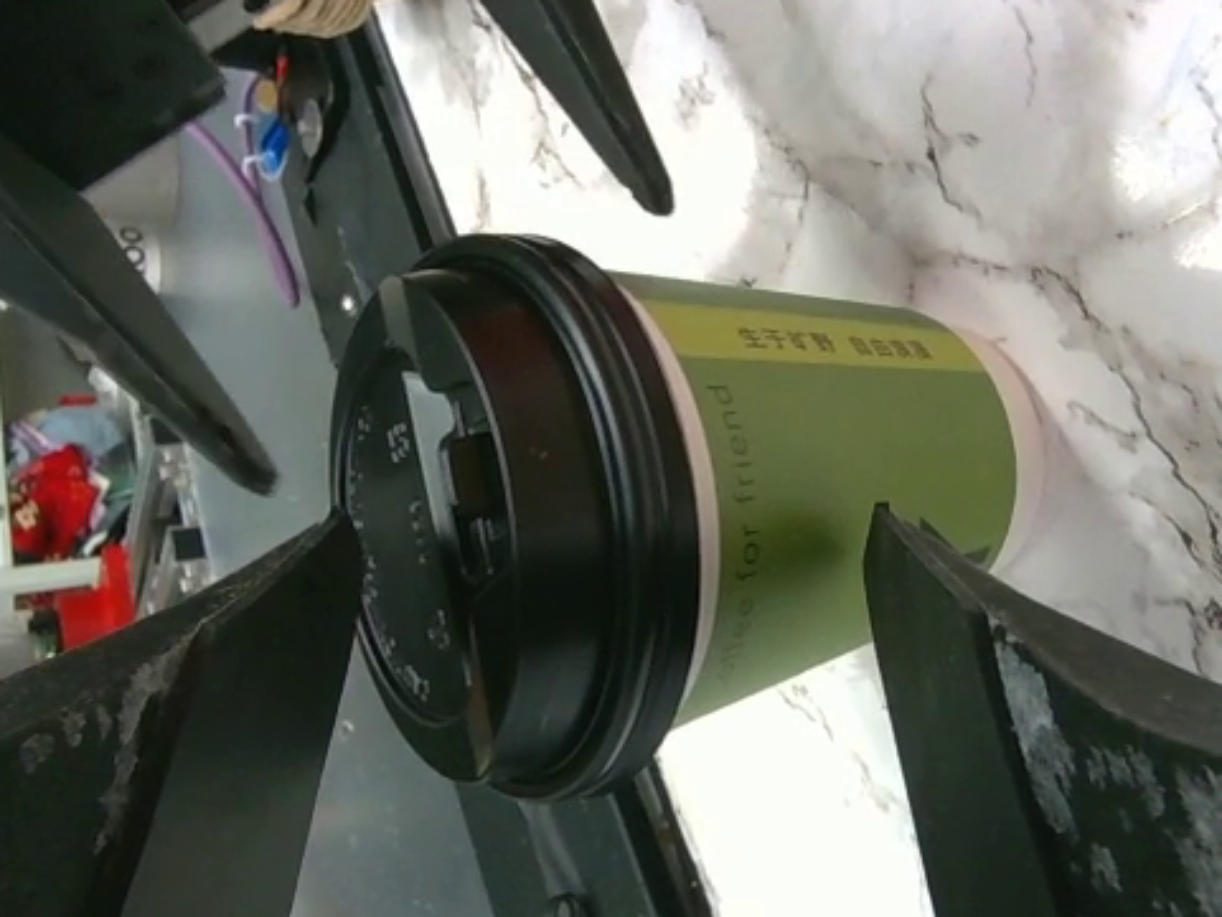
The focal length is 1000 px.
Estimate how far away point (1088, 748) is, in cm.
7.5
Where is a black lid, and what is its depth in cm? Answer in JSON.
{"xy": [509, 455], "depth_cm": 12.5}
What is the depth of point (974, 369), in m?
0.188
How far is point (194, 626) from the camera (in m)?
0.102
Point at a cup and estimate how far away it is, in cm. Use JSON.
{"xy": [611, 486], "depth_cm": 12.9}
